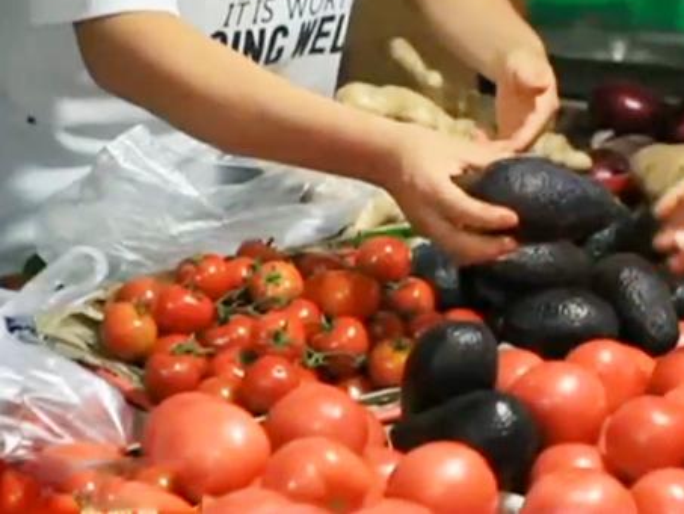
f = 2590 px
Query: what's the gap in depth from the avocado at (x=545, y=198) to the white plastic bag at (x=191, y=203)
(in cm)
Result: approximately 28 cm
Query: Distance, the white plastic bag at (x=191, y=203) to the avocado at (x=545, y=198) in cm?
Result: approximately 40 cm
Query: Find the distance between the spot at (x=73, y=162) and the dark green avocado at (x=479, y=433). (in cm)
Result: approximately 69 cm
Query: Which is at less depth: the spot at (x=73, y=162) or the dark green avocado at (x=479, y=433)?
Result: the dark green avocado at (x=479, y=433)
